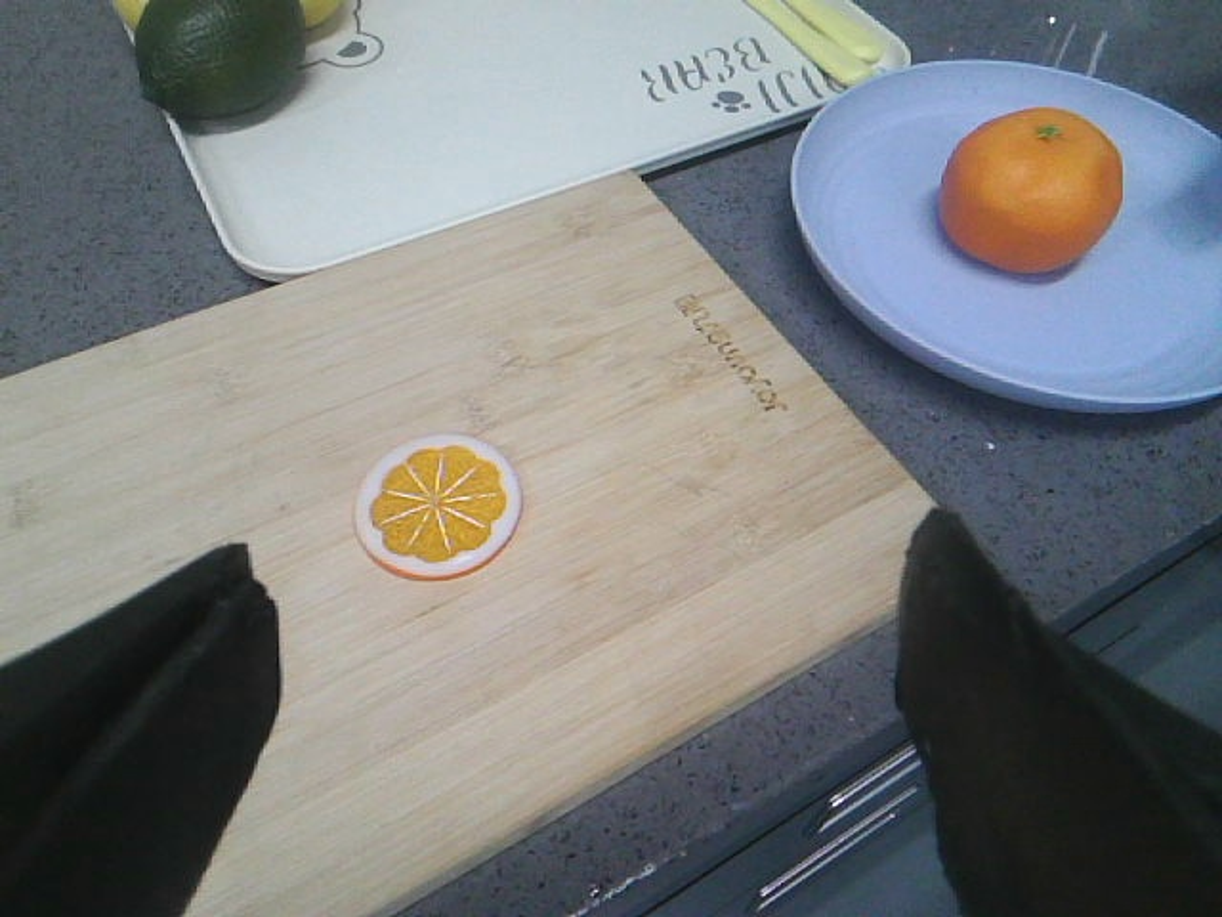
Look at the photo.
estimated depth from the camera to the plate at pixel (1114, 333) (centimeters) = 41.0
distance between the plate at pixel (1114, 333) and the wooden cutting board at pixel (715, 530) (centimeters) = 21.3
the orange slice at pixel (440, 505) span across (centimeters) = 5.6
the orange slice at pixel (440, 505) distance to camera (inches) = 12.8
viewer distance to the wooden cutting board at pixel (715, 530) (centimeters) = 32.8
